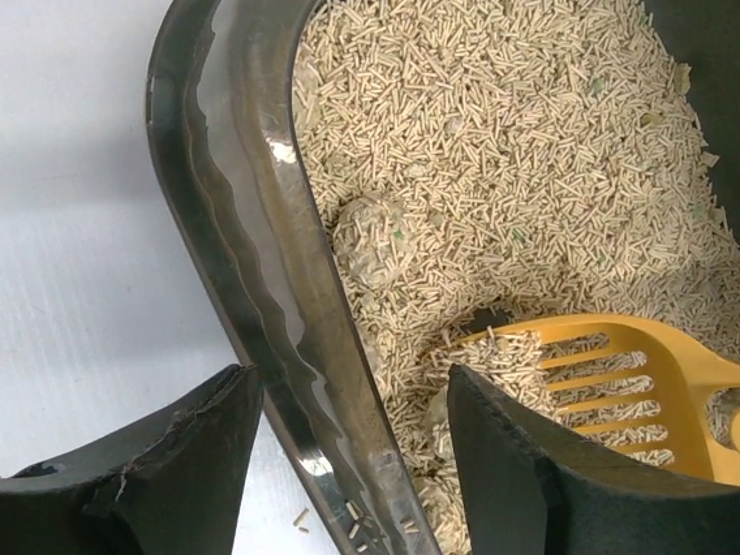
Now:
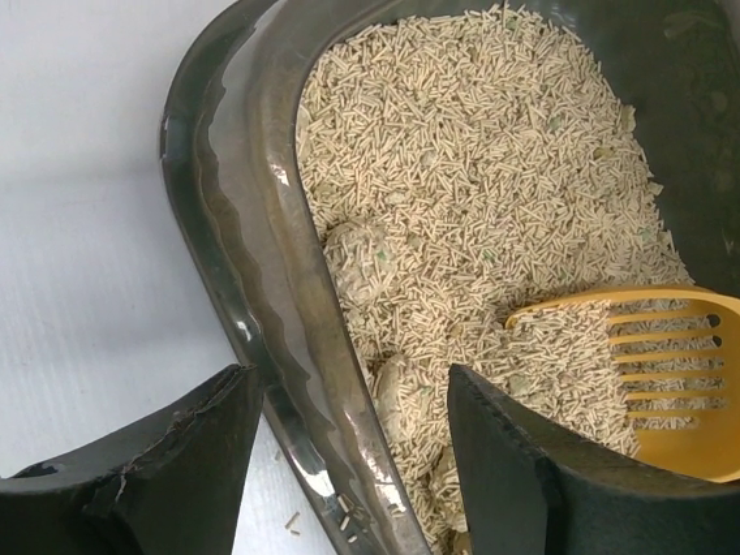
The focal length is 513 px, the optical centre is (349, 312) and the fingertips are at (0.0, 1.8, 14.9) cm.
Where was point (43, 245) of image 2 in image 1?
[31, 222]
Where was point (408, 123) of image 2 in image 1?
[431, 85]
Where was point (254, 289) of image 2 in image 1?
[252, 274]
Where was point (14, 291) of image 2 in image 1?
[2, 272]
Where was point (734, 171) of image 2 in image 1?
out of view
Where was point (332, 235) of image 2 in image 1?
[345, 212]
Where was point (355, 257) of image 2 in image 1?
[369, 236]
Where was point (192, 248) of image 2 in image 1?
[182, 226]
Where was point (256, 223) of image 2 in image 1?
[248, 199]
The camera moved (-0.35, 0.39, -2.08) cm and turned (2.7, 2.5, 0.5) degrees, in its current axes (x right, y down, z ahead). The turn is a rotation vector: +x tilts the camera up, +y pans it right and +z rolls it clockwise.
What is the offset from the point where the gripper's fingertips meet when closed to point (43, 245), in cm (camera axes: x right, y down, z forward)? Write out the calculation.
Match in image 1: (31, 222)
Lens distortion: small
Corrected for the turn = (31, 222) rotated by (-2.7, -2.5, -0.5) degrees = (1, 247)
Disparity in x = 1 - 43 = -42 px
Pixels from centre = 1 - 349 = -348 px
Depth = (focal length × move right - pixels from centre × move ahead) / disparity = (513 × (-0.35) - (-348) × (-2.08)) / (-42) = (-179.55 - 723.84) / (-42) = -903.39 / (-42) = 21.5 cm
Right of the camera ≈ -13.0 cm
Down from the camera ≈ -2.9 cm
Offset = (right, down, depth) - fingertips = (-13.0, -2.9, 21.5) - (0.0, 1.8, 14.9) = (-13.0, -4.7, 6.6) cm
Is that point where the fingertips would close? no
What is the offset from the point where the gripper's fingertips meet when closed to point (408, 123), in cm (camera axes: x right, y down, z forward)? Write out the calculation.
Match in image 1: (431, 85)
Lens distortion: small
Corrected for the turn = (431, 85) rotated by (-2.7, -2.5, -0.5) degrees = (405, 114)
Disparity in y = 114 - 123 = -9 px, too small to triangulate
Depth ≈ 23.6 cm
Right of the camera = (x - centre x) × depth / focal length = (408 - 349) × 23.6 / 513 = 2.7 cm
Down from the camera = (y - centre y) × depth / focal length = (123 - 312) × 23.6 / 513 = -8.7 cm
Offset = (right, down, depth) - fingertips = (2.7, -8.7, 23.6) - (0.0, 1.8, 14.9) = (2.7, -10.5, 8.7) cm
Is that point where the fingertips would close? no
